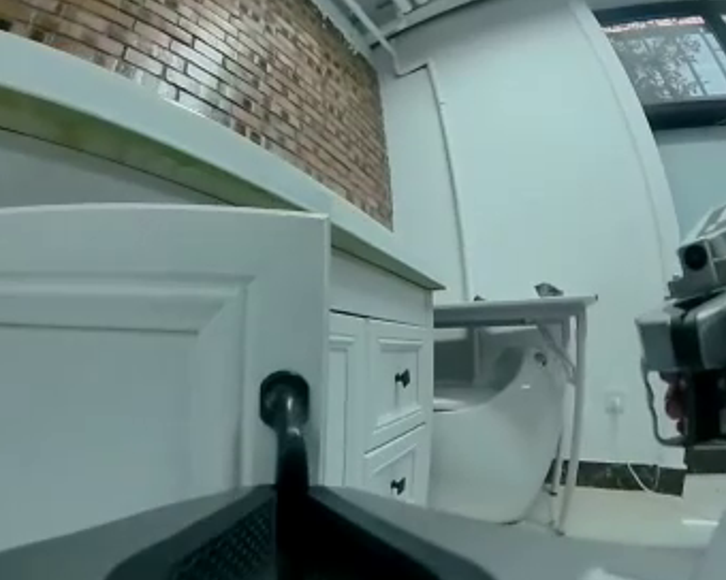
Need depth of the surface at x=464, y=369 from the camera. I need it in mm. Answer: 1527 mm.
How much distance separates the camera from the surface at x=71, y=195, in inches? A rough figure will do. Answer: 6 in.
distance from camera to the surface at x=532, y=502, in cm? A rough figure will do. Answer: 99 cm.
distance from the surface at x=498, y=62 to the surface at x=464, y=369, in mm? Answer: 1957 mm.
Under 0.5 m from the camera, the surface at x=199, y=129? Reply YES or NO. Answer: YES.
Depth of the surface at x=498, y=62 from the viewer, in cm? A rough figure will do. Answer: 194 cm.
